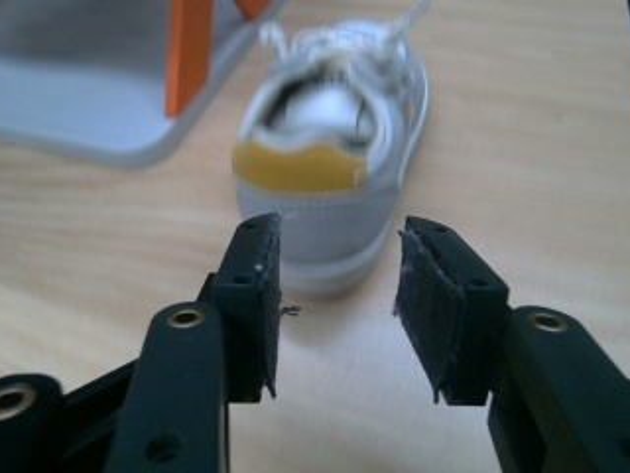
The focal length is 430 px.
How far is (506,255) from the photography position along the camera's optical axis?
18.2 centimetres

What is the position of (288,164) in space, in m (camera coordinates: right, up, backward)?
(-0.009, 0.023, -0.135)

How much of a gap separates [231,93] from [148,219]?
0.101 metres

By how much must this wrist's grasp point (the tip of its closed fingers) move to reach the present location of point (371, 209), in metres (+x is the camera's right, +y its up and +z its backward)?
(0.012, 0.017, -0.032)

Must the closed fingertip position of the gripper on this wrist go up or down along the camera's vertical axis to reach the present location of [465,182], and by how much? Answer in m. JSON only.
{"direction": "up", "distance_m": 0.035}

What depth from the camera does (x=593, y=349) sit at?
6.5 cm

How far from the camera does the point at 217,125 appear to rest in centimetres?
24.0

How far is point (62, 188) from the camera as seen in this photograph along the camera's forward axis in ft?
0.712

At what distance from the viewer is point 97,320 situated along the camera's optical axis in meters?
0.172

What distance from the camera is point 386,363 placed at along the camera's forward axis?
157 mm

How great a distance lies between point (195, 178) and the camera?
21.6cm

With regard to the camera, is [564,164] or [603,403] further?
[564,164]

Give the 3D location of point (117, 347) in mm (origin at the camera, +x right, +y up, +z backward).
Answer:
(-77, -43, -164)

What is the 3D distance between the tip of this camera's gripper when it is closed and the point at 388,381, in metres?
0.062

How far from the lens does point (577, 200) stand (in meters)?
0.198

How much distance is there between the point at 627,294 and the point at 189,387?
0.179 m

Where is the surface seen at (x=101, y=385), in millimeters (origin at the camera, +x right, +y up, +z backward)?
(-34, -24, -67)

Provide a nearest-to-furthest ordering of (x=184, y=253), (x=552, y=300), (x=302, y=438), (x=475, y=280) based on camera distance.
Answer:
1. (x=475, y=280)
2. (x=302, y=438)
3. (x=552, y=300)
4. (x=184, y=253)

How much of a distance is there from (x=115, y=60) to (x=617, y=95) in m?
0.300

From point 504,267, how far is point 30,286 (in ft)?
0.667

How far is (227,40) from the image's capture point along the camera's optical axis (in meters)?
0.275

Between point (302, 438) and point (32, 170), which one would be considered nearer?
point (302, 438)

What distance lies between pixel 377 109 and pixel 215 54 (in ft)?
0.543

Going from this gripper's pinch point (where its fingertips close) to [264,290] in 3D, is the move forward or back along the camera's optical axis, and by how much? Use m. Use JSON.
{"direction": "back", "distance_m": 0.032}

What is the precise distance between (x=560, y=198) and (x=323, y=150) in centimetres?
12.9

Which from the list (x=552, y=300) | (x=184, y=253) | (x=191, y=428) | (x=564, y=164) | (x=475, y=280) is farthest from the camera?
(x=564, y=164)

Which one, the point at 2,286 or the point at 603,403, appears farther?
the point at 2,286
